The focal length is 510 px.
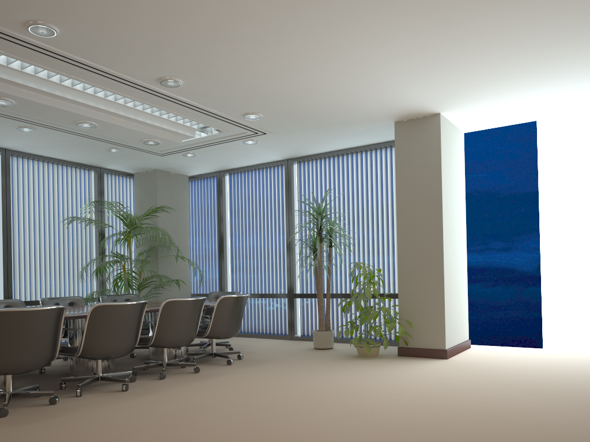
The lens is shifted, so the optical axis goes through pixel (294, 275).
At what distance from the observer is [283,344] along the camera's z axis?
7986 millimetres

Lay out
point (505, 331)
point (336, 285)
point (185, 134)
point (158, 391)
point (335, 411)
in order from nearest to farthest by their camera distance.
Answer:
point (335, 411) → point (158, 391) → point (185, 134) → point (336, 285) → point (505, 331)

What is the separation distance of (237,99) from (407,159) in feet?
7.53

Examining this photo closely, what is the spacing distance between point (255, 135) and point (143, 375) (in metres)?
3.54

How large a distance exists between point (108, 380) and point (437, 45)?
4.33 metres

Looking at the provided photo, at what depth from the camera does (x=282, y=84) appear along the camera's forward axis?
5247 mm

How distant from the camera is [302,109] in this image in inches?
238

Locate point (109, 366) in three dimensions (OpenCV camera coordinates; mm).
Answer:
(-2100, 1037, 5761)

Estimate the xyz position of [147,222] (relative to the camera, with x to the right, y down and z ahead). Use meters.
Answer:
(-2.67, -0.95, 9.19)

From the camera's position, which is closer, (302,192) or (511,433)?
(511,433)

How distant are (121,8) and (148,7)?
0.20m

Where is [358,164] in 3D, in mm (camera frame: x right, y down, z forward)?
(993, -1735, 7996)

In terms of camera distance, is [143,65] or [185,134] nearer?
[143,65]

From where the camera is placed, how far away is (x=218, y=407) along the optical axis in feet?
13.6

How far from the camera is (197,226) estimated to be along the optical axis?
9879 millimetres

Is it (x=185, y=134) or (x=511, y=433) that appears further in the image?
(x=185, y=134)

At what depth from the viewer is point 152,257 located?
9.13 m

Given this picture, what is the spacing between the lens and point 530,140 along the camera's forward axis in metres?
30.4

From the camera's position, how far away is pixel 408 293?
6511mm

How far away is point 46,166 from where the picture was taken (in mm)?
8133

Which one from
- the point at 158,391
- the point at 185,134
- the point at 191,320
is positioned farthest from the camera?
the point at 185,134

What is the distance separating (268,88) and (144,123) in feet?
5.64

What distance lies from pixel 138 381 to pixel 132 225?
3.86 metres
